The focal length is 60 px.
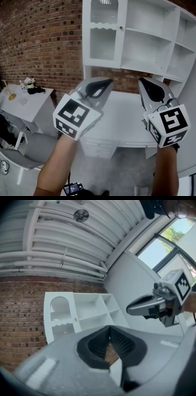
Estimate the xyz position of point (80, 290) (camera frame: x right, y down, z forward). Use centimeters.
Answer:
(-34.3, -14.9, 114.8)

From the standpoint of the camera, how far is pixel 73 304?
0.588 m

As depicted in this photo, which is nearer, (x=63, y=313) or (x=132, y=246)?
(x=63, y=313)

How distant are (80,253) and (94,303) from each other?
1125 millimetres

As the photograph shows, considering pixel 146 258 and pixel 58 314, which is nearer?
pixel 58 314

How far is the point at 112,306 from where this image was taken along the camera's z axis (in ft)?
3.342

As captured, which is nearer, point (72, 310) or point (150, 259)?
point (72, 310)

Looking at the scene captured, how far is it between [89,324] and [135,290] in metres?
0.985

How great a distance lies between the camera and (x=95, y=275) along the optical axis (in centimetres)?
125.0

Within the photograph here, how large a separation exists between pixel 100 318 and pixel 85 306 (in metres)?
0.297

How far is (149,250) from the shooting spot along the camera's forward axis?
770 millimetres

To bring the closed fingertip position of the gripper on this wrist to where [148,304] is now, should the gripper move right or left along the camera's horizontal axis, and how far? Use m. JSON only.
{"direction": "right", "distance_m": 0.087}

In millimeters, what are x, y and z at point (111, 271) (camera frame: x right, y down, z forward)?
(337, -709, 1412)

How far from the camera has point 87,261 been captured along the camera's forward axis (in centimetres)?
129.4

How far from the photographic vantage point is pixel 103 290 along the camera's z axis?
1.523 m

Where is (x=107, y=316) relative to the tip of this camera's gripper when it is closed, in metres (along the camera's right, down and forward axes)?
(0.104, 0.206, 0.640)

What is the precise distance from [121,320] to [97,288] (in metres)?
0.930

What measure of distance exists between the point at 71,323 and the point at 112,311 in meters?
0.561

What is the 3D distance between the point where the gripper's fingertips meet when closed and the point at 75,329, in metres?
0.473

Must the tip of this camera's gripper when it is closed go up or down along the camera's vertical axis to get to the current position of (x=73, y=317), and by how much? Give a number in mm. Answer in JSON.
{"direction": "down", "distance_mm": 128}

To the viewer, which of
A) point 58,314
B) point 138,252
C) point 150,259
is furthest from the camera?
point 138,252

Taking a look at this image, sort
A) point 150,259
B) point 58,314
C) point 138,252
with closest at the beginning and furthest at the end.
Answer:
1. point 58,314
2. point 150,259
3. point 138,252

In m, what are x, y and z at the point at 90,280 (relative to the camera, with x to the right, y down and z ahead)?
(-0.206, -0.453, 1.442)

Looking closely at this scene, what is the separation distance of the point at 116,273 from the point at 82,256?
2.922 feet

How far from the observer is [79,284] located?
48.05 inches

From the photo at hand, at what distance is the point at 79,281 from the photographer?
125.9cm

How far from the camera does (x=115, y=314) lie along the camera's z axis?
3.163ft
